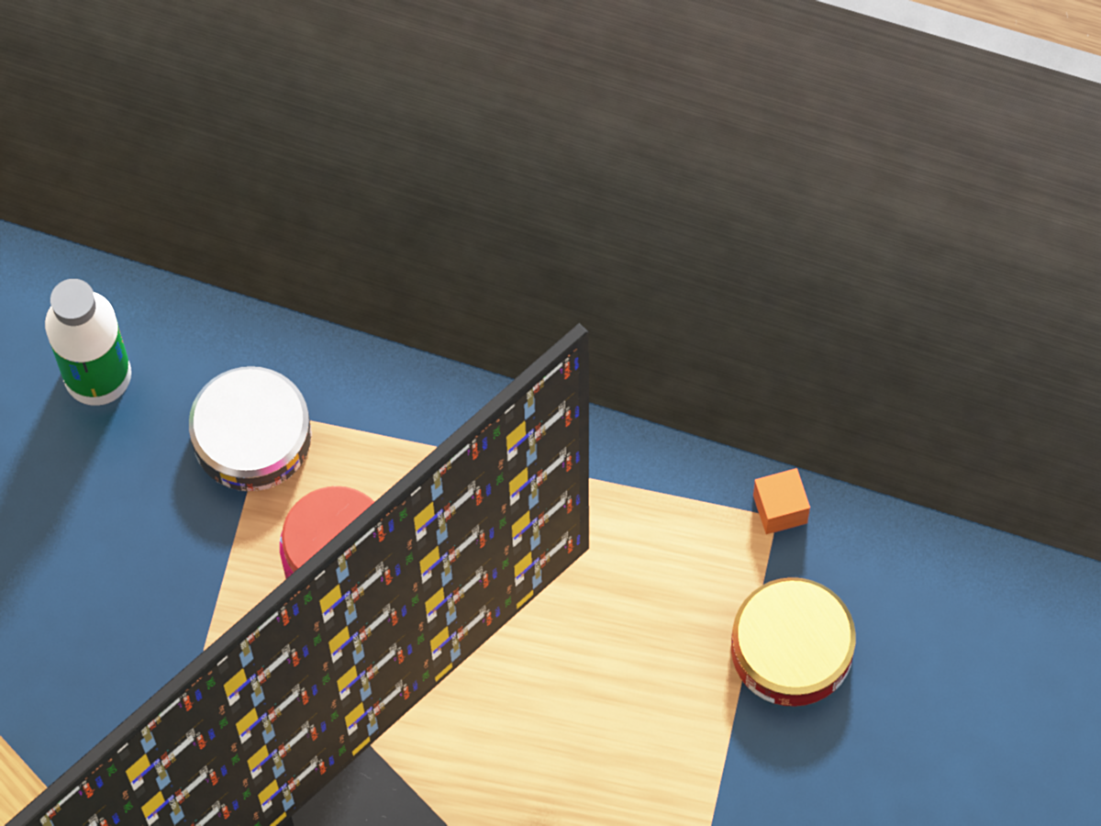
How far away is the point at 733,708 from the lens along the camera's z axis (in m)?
2.423

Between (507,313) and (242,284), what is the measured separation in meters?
0.286

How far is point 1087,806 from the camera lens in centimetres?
239.3

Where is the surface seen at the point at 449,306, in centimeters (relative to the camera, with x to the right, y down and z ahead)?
(-9.0, -9.4, 309.1)

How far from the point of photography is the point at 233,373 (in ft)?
8.155

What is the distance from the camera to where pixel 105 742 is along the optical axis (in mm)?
1923

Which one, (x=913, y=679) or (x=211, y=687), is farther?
(x=913, y=679)

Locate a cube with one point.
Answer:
[781, 501]

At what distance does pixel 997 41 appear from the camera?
237.6 centimetres

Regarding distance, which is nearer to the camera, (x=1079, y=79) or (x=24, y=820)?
(x=24, y=820)

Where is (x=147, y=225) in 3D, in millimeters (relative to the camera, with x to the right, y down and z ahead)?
(-364, -169, 3156)

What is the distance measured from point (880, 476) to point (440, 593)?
3.330ft

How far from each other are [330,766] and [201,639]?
223 mm

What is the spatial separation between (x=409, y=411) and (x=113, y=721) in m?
0.308

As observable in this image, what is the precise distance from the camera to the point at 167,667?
8.002 feet

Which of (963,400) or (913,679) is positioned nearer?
(913,679)

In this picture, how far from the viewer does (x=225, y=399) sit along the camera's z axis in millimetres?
2478

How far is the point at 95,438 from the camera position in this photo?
2.506 m
